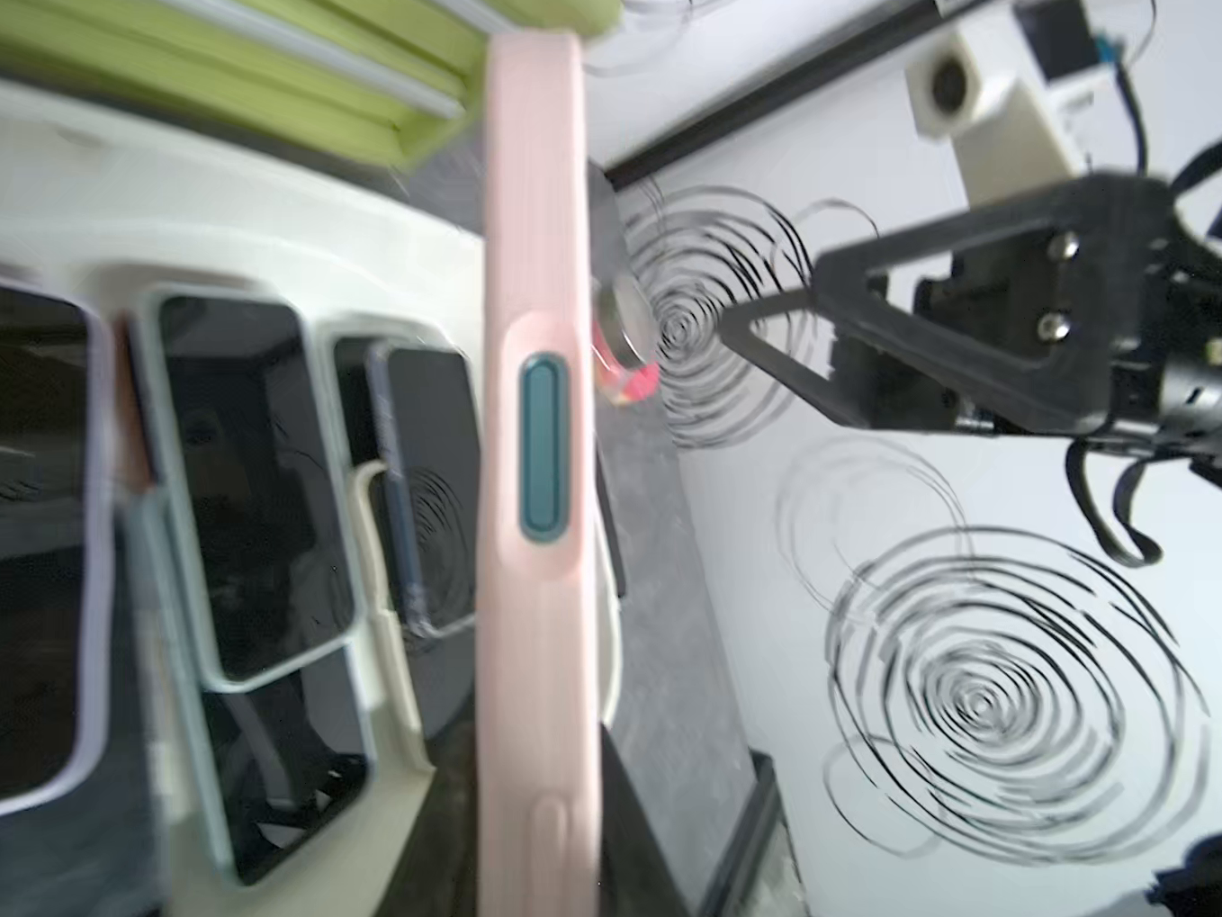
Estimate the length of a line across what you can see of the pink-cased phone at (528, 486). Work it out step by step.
True size ≈ 1.2 cm
Edge pixels: (482, 487), (593, 486)
Size in pixels = √((593 - 482)² + (487 - 486)²) = 111 px
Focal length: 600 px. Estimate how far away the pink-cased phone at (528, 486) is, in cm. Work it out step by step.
Depth = focal length × true size / size in pixels = 600 × 1.2 / 111 = 6.5 cm
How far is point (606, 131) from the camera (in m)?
0.733
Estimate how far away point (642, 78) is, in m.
0.659
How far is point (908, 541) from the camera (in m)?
0.659
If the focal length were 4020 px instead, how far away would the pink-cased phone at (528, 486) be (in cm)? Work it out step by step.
Depth = focal length × true size / size in pixels = 4020 × 1.2 / 111 = 43.5 cm
